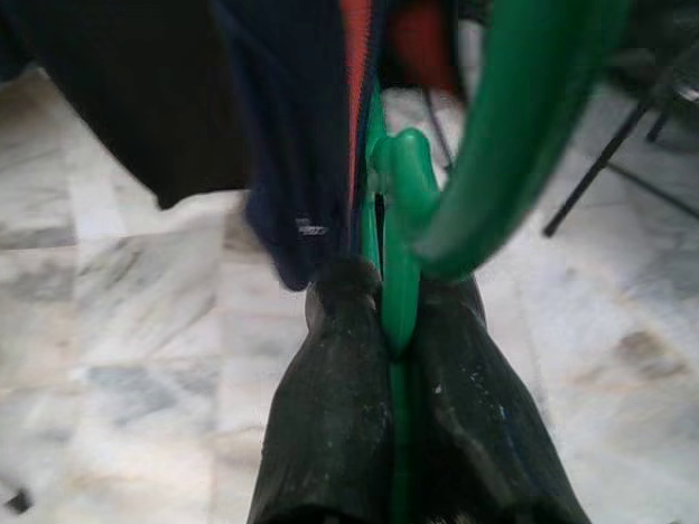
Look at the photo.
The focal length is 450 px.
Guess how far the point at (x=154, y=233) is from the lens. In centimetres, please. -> 101.2 centimetres
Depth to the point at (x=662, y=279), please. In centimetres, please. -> 90.2 centimetres
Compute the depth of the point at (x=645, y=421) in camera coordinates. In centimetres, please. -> 78.6 centimetres
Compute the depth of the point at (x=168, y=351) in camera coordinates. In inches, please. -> 34.1 inches
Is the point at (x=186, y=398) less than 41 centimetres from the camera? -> No
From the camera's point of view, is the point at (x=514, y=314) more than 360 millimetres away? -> Yes
